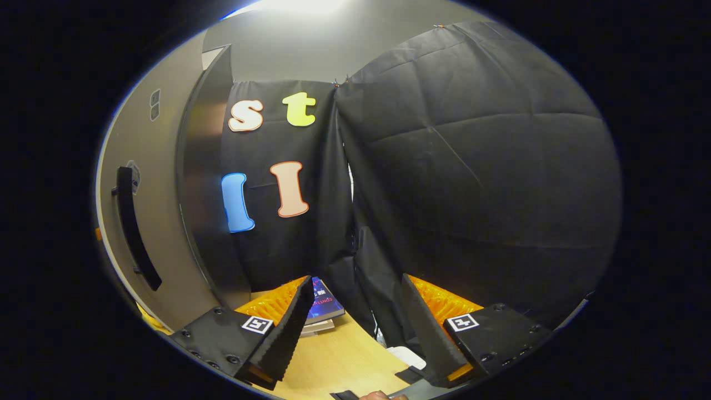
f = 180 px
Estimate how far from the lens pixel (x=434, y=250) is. 0.557 m
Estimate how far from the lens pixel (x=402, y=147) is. 0.583 m
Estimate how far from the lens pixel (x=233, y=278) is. 0.405 m
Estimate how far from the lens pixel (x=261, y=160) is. 0.766 m
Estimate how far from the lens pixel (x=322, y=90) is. 0.925 m
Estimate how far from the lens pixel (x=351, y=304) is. 0.965 m
